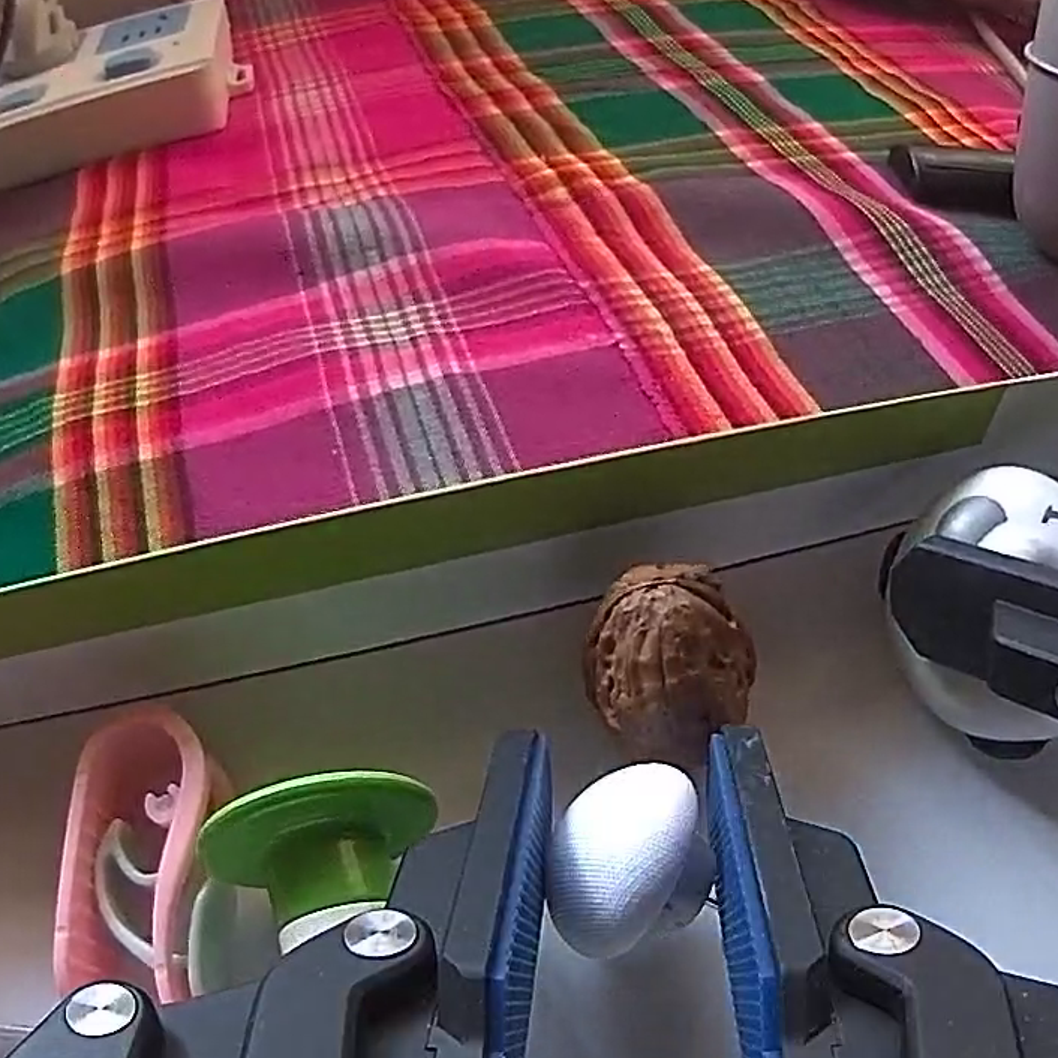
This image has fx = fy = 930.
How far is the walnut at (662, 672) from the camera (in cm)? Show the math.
True size ~ 2.5 cm
Opposite edges: (613, 733), (725, 596)
Size in pixels = sqrt((725 - 613)**2 + (733 - 596)**2) = 177 px
Distance = focal length * true size / size in pixels = 930 * 2.5 / 177 = 13.1 cm
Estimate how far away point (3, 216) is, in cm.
22.9
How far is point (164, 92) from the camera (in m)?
0.24
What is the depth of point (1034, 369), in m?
0.21
